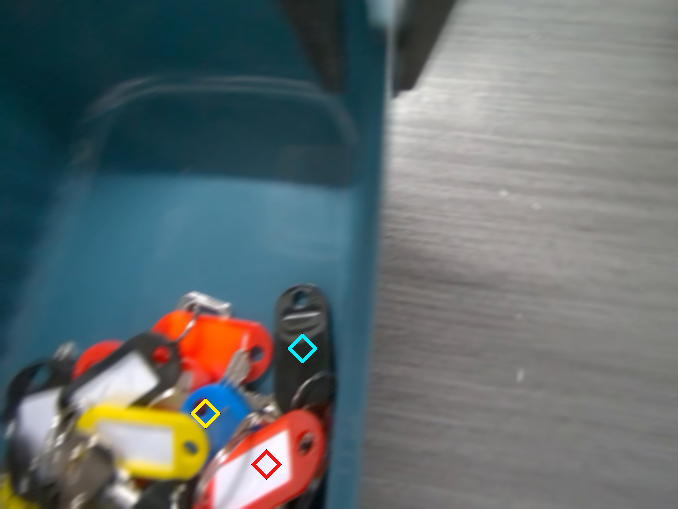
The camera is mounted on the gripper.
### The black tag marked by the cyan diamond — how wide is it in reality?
21 mm

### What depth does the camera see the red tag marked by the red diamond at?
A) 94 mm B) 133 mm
A)

